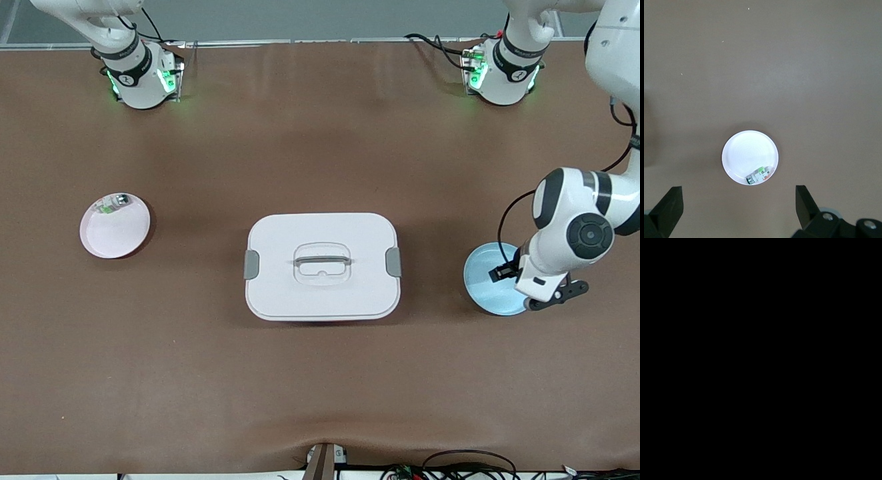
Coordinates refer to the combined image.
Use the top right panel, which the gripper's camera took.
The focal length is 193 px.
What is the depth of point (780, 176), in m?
0.651
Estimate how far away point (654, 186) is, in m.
0.651
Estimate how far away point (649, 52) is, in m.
0.604
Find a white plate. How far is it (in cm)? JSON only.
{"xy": [740, 153], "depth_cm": 63.7}
